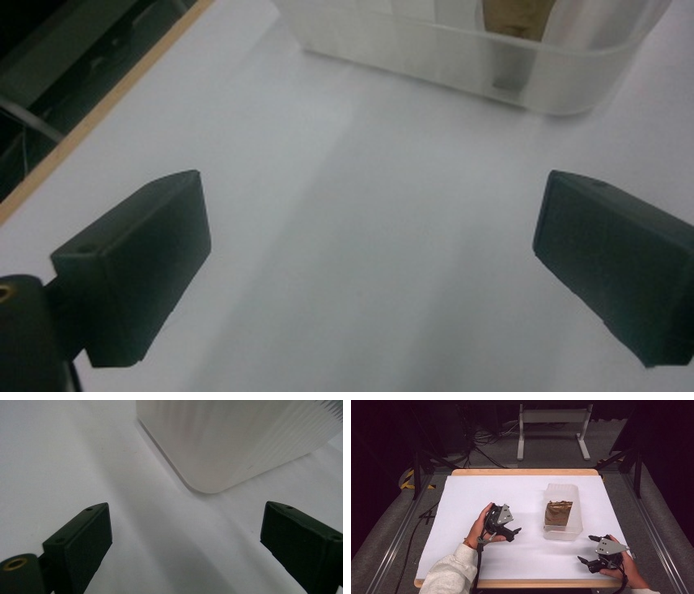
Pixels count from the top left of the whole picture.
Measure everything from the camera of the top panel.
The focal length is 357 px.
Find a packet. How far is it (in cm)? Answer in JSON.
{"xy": [514, 15], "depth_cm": 15.9}
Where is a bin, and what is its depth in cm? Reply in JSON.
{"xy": [525, 69], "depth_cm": 17.2}
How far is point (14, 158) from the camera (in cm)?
134.5
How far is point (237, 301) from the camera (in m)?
0.196
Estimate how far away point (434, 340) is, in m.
0.159
